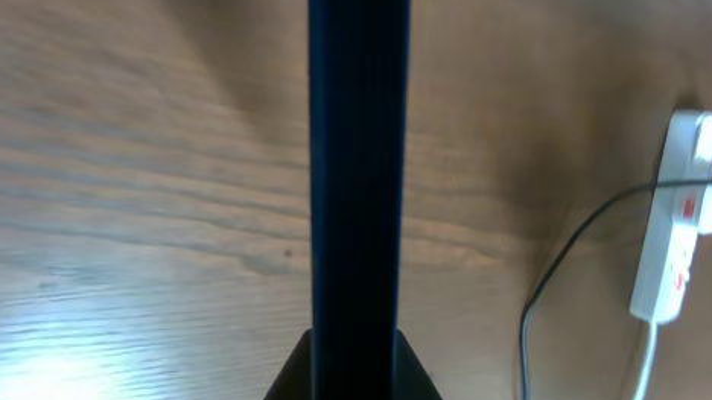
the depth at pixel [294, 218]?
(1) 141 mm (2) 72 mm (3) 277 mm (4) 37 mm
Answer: (3) 277 mm
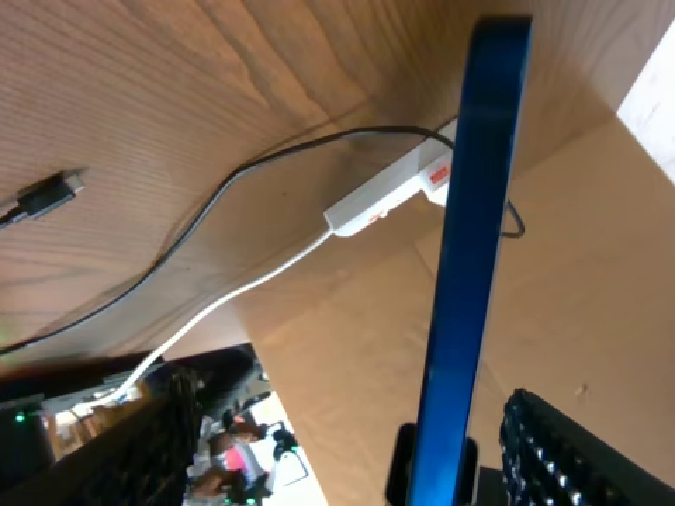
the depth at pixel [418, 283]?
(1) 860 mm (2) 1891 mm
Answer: (1) 860 mm
